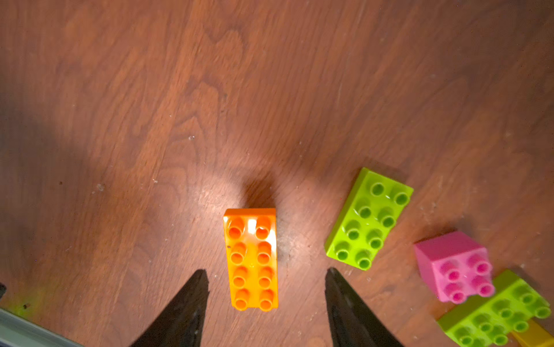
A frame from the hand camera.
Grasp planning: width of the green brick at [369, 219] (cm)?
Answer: The green brick at [369, 219] is approximately 3.4 cm in width.
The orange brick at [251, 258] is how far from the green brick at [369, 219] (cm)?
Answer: A straight line from the green brick at [369, 219] to the orange brick at [251, 258] would be 8.1 cm long.
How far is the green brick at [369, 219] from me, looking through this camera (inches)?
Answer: Along the camera's viewing axis, the green brick at [369, 219] is 5.1 in out.
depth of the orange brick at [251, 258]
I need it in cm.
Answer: Along the camera's viewing axis, the orange brick at [251, 258] is 12.0 cm out.
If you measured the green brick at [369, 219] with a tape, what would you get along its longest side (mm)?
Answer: Taking its longest dimension, the green brick at [369, 219] measures about 63 mm.
